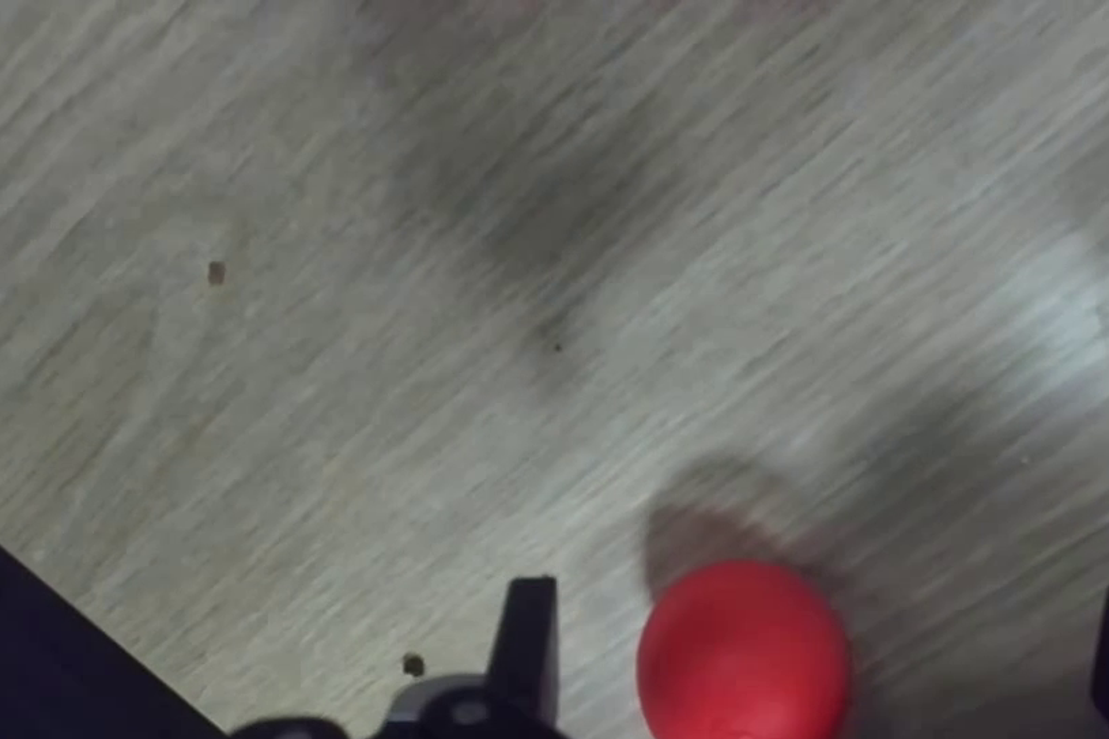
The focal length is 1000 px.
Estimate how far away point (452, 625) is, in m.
0.211
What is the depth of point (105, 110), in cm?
17.6
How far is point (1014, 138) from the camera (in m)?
0.166
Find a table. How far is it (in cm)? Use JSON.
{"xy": [323, 410], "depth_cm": 19.4}
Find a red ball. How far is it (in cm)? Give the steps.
Location: (743, 674)
Edge pixels: (636, 675), (851, 675)
Apparent size = 851 − 636 = 215 px
Real size ≈ 3.8 cm
Depth = focal length × real size / apparent size = 1000 × 3.8 / 215 = 17.7 cm
